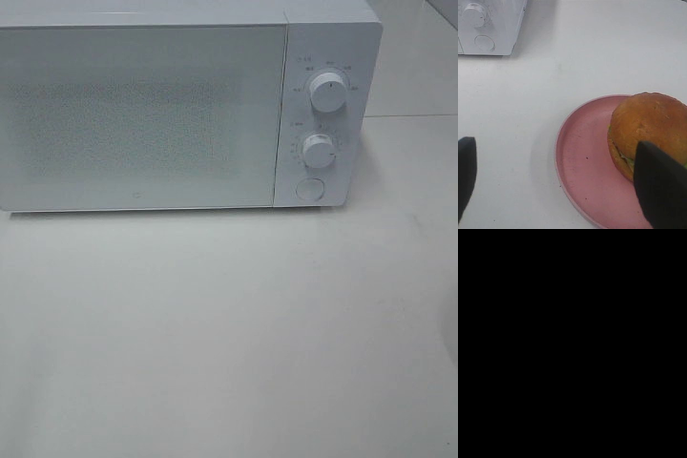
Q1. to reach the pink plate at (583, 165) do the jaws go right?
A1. yes

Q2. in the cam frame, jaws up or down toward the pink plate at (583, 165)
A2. down

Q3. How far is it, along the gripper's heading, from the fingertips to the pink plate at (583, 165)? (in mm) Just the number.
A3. 214

